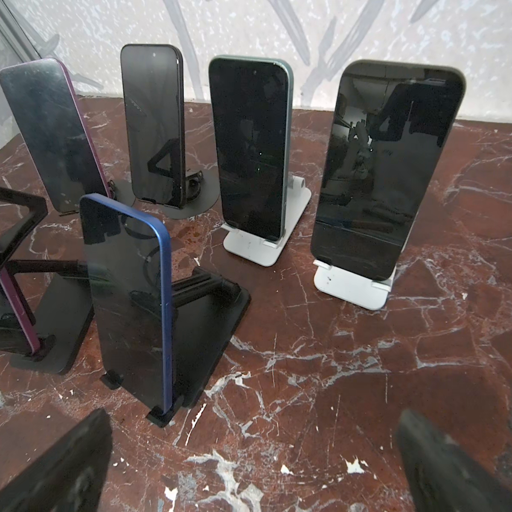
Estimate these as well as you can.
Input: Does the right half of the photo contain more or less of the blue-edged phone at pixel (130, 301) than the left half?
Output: Less
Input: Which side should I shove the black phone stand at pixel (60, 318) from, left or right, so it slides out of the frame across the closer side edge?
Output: Right
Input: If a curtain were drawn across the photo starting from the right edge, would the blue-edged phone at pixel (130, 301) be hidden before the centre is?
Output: No
